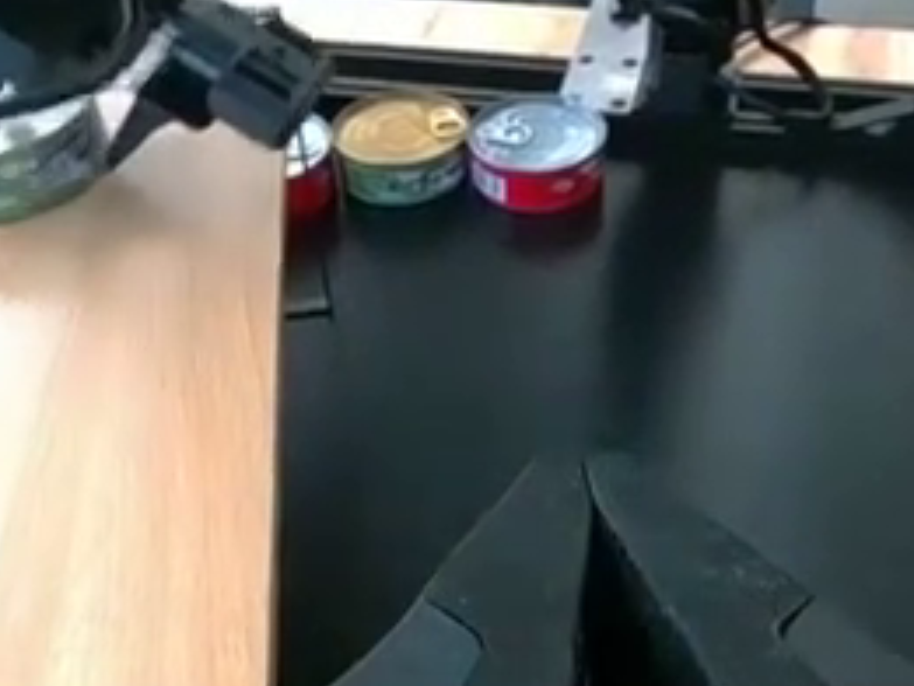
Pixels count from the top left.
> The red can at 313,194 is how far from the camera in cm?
Approx. 70.9 cm.
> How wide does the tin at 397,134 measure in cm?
Approx. 8.0 cm.
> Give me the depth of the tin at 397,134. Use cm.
Approx. 72.8 cm.
